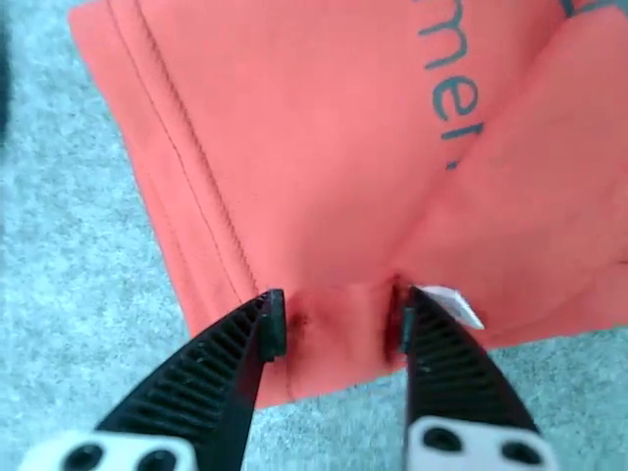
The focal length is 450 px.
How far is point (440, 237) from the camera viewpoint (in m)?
0.135

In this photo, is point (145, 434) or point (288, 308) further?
point (288, 308)

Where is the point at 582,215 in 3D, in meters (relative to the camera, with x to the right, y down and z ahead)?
(0.081, -0.004, 0.130)

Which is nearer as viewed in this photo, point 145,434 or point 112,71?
point 145,434

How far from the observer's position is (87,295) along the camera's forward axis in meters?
0.143

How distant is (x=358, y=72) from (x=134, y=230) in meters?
0.082

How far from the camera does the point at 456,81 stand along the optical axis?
0.425 ft

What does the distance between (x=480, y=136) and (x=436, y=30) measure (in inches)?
1.30

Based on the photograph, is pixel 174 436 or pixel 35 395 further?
pixel 35 395

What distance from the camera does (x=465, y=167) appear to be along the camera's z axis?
0.443ft

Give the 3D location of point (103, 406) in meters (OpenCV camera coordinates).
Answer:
(-0.068, 0.060, 0.153)

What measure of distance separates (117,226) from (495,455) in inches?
4.59

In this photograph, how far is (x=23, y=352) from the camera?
5.87 inches

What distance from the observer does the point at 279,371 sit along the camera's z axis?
140 mm

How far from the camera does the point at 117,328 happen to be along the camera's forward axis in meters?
0.146

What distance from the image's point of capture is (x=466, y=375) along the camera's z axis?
3.56 inches

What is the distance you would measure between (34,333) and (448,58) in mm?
155

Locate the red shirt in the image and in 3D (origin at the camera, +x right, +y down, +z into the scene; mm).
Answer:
[324,147], at (6, -25, 134)
